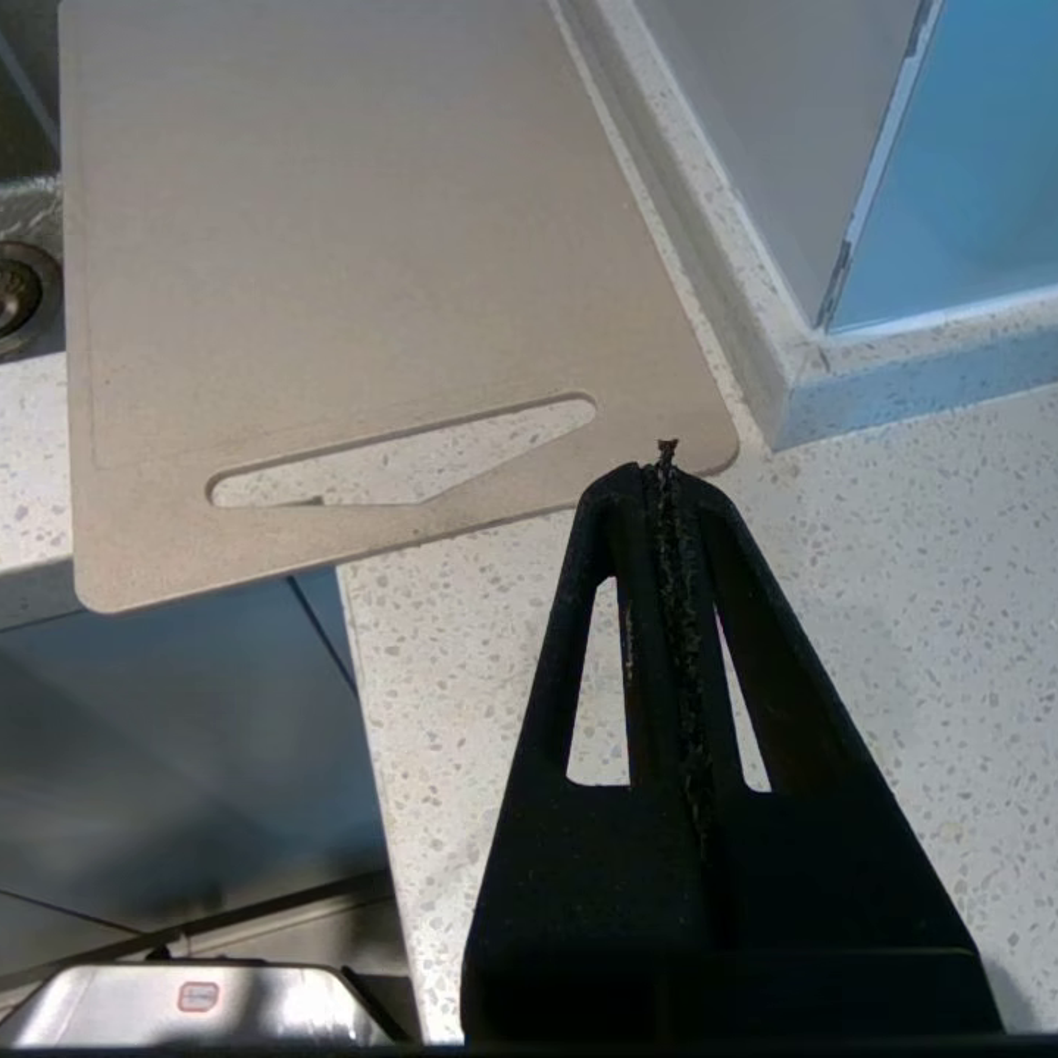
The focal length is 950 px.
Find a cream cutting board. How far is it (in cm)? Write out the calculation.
Location: (366, 269)
Opposite edges: (66, 306), (671, 283)
Apparent size = √((671 − 66)² + (306 − 283)²) = 605 px
Physical size ≈ 25.3 cm
Depth = focal length × physical size / apparent size = 950 × 25.3 / 605 = 39.7 cm
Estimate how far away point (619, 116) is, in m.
0.409
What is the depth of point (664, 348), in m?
0.373
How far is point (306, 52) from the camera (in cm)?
46.1
